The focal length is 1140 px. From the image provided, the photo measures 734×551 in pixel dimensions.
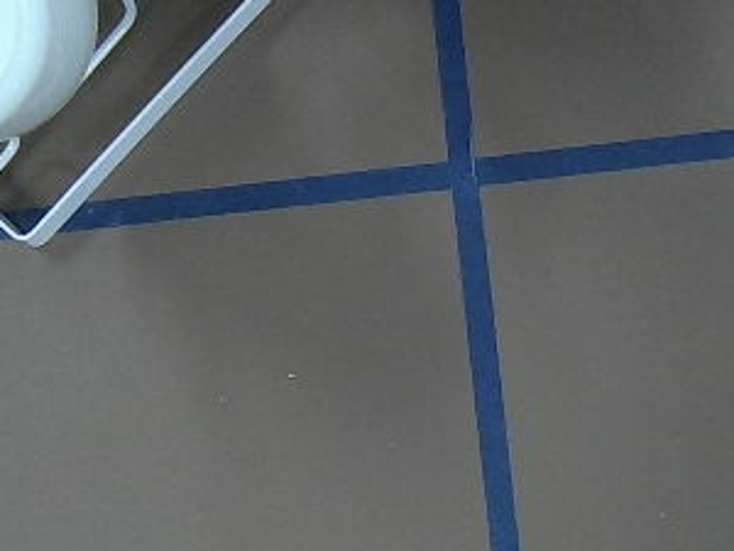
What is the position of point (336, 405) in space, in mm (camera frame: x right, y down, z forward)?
(-11, 45, 391)

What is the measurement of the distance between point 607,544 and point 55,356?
0.20 metres

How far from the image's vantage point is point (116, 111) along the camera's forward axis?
40.6 centimetres

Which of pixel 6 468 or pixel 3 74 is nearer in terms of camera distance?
pixel 3 74

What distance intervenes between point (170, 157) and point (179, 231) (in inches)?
1.02

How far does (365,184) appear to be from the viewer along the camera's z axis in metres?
0.40

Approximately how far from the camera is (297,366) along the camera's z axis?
39.3cm

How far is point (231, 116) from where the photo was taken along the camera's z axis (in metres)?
0.41

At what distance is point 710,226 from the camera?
1.286 feet

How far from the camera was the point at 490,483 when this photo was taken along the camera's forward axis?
1.263ft

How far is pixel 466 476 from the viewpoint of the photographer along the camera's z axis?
0.39 meters

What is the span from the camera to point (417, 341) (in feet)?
1.29

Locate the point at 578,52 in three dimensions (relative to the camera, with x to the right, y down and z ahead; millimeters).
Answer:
(73, -77, 402)

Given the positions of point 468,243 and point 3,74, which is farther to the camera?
point 468,243

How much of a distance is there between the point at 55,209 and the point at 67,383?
6.0 centimetres

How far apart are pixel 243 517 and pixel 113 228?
110 millimetres

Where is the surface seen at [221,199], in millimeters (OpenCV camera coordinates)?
(-51, -26, 401)

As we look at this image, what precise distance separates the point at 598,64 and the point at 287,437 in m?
0.17

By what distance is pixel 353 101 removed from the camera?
404mm

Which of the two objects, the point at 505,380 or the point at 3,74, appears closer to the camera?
the point at 3,74
